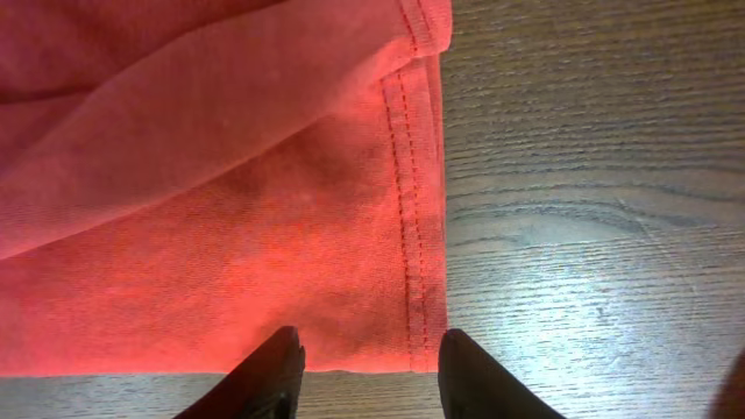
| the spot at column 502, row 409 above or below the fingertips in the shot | below |
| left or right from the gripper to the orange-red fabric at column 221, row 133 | left |
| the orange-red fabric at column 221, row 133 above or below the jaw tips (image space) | above |
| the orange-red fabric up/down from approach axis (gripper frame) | up: 0.042 meters |
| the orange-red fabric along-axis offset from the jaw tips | 0.053 meters |
